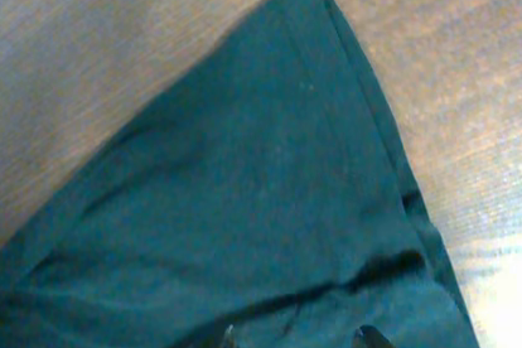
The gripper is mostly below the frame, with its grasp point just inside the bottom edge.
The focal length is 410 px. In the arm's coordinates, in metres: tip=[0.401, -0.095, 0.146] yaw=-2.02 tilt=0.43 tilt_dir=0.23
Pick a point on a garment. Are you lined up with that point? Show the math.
Garment: at (242, 204)
Spot straight below the gripper: (364, 232)
Offset right in the image ≈ -0.078 m
Offset up in the image ≈ 0.012 m
Image right, in the arm's axes = (cos(yaw), sin(yaw)) = (cos(-2.02), sin(-2.02)) = (-0.434, -0.901)
Image up, in the arm's axes = (-sin(yaw), cos(yaw)) = (0.901, -0.434)
Move = offset right * image right + offset up * image up = -0.078 * (-0.434, -0.901) + 0.012 * (0.901, -0.434) = (0.045, 0.065) m
Target = tip + move = (0.401, -0.095) + (0.045, 0.065) = (0.446, -0.030) m
Length of the move = sqrt(0.045^2 + 0.065^2) = 0.079 m
Lined up (within 0.02 m)? 0.079 >= 0.02, so no
